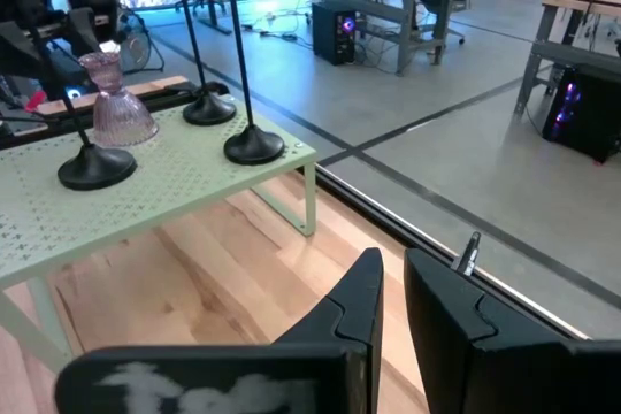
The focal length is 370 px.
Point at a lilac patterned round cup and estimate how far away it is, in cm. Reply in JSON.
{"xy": [125, 125], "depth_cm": 42.3}
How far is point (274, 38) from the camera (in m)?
4.17
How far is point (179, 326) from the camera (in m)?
0.40
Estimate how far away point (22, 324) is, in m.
0.30
